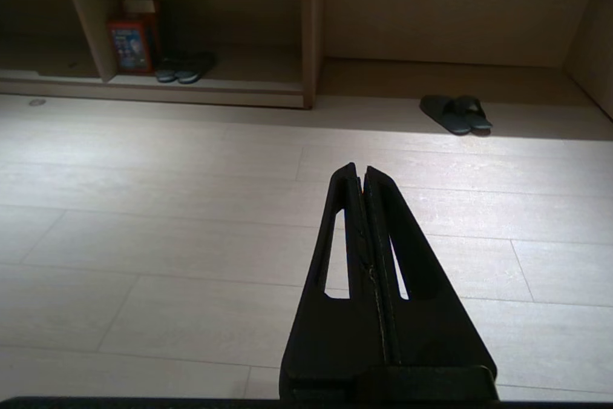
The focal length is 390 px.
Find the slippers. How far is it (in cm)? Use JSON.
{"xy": [454, 117], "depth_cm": 147.4}
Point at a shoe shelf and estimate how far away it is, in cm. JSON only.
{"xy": [232, 96], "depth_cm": 153.2}
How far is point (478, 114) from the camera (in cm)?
149.3
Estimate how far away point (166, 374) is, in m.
0.742
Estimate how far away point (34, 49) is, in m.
1.765
